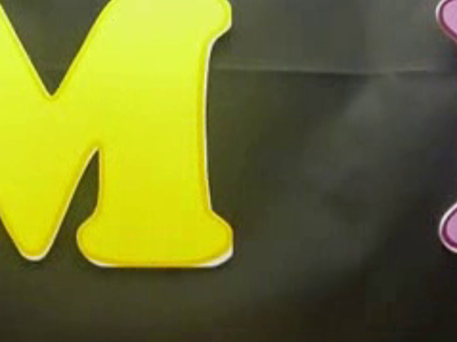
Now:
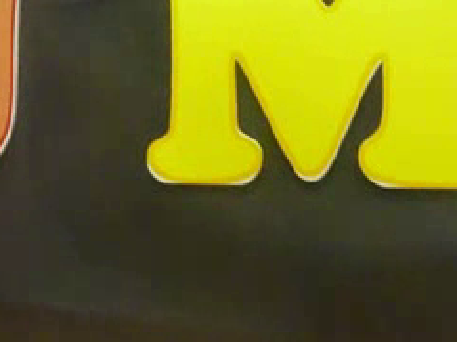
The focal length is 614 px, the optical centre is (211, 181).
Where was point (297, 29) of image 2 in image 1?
[22, 117]
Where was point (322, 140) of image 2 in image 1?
[43, 221]
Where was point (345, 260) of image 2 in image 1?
[66, 334]
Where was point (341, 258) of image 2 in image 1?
[62, 333]
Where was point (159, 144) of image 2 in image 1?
out of view
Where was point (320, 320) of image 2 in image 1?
out of view
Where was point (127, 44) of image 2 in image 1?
out of view
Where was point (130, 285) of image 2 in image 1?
out of view
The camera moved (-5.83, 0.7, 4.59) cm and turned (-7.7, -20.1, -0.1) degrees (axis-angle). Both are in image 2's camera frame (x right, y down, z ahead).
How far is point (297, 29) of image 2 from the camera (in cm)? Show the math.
Match in image 1: (22, 117)
Lens distortion: too large to triangulate
Estimated depth: about 54.0 cm
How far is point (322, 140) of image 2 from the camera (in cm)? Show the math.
Match in image 1: (43, 221)
Lens distortion: too large to triangulate
Estimated depth: about 54.8 cm
